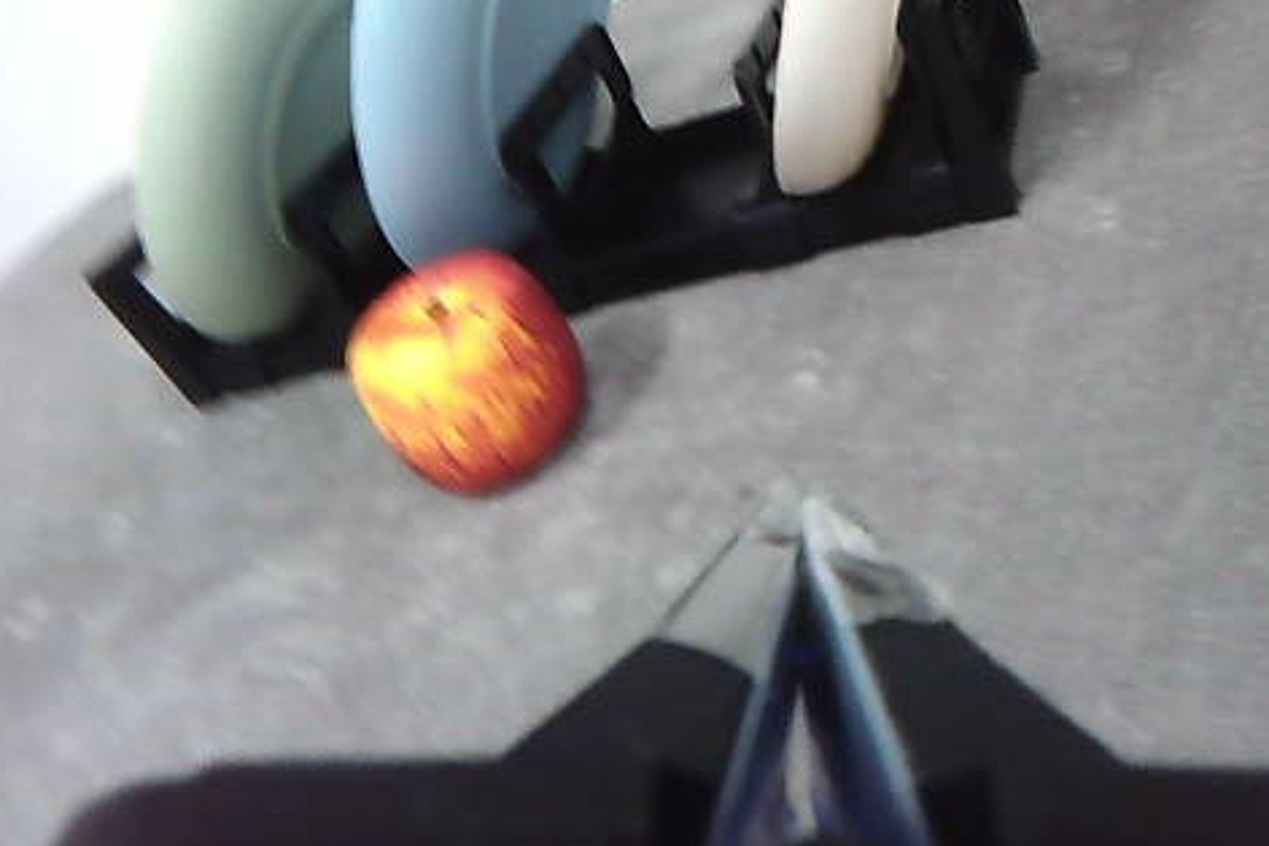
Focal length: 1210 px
gripper aperture needed for the apple? Tell me briefly.
It measures about 68 millimetres.
